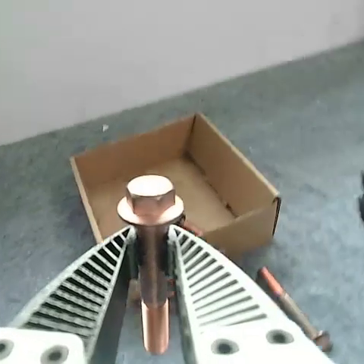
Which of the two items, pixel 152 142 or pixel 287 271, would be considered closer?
pixel 287 271

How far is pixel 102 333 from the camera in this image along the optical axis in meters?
0.084

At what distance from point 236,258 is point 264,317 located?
0.758 ft

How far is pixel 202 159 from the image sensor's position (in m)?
0.389

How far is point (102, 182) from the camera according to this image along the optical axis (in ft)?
1.266

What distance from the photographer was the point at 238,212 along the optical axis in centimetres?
33.9

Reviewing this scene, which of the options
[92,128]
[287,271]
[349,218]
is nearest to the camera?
[287,271]

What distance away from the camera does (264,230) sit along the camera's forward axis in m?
0.306

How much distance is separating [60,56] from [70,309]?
40.7 centimetres

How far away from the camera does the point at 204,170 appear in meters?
0.387

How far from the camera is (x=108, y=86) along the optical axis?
0.473m

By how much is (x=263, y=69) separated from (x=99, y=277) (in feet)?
1.711

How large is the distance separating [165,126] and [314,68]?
0.981ft

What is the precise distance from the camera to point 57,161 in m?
0.432

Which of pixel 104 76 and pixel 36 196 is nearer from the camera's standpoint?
pixel 36 196

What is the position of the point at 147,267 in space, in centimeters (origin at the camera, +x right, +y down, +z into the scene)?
(-1.2, 2.9, 11.6)

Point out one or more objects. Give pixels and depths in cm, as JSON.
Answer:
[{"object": "copper bolt", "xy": [151, 204], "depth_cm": 10.8}]

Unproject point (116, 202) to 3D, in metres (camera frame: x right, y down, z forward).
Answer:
(-0.070, 0.022, 0.367)
